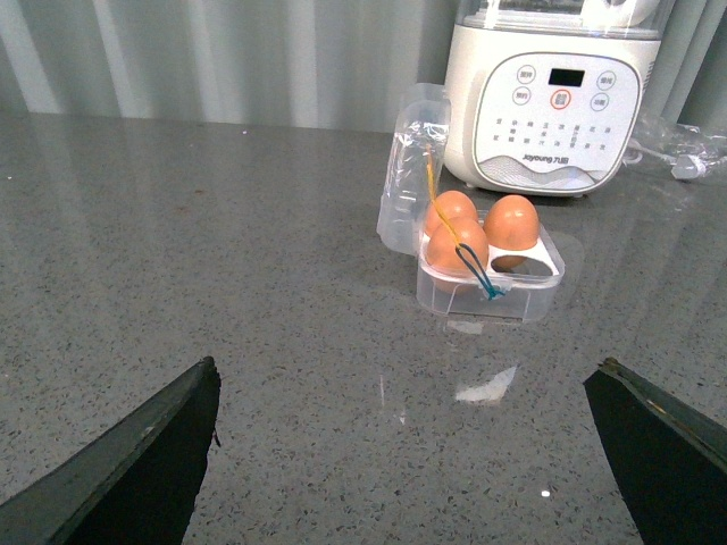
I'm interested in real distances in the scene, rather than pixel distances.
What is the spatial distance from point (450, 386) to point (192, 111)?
26.38 inches

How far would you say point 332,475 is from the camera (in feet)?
0.687

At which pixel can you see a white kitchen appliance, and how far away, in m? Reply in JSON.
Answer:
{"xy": [551, 95], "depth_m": 0.432}

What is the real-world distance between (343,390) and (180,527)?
17.4 cm

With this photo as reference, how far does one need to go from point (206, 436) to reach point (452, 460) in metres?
0.158

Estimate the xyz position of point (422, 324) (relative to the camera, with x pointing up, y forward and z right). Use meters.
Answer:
(-0.030, 0.309, 0.040)

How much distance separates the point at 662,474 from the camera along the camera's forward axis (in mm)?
80

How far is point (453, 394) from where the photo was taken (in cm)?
25.6

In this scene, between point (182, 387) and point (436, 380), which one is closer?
point (182, 387)

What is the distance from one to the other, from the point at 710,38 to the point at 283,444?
779 millimetres

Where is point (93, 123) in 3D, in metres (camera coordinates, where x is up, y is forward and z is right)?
(0.251, 0.721, -0.433)

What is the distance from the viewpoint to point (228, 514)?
7.51 inches

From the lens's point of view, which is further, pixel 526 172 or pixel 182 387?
pixel 526 172

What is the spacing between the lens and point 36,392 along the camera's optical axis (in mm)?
243

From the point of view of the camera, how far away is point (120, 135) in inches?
26.31

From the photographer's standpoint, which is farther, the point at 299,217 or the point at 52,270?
the point at 299,217

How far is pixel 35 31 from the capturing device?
68.0 centimetres

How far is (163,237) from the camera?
0.398 m
